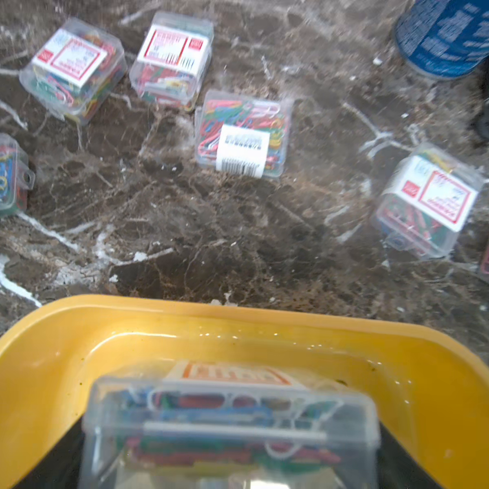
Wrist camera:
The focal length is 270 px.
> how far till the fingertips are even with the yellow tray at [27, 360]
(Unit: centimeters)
3.5
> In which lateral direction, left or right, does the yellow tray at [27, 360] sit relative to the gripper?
left
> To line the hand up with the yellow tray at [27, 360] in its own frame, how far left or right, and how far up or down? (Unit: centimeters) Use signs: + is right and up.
[-10.2, -2.3]
